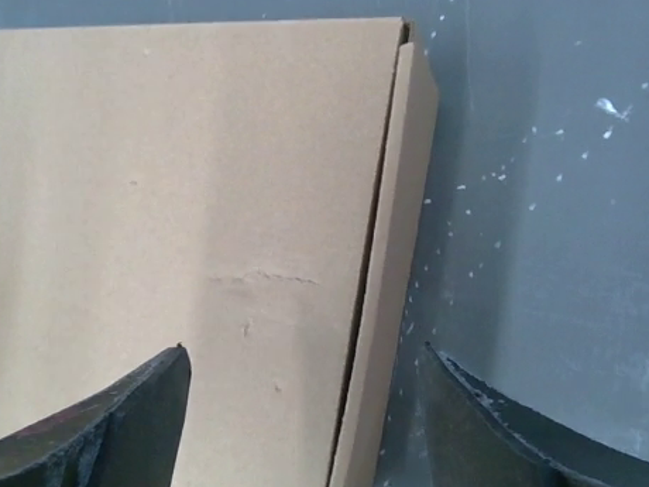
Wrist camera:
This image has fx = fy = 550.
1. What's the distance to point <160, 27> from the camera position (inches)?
~9.5 inches
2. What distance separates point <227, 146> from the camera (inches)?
~8.5 inches
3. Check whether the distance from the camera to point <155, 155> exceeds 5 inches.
Yes
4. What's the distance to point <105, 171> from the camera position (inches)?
~9.3 inches
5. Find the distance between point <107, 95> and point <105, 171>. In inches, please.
~1.3 inches
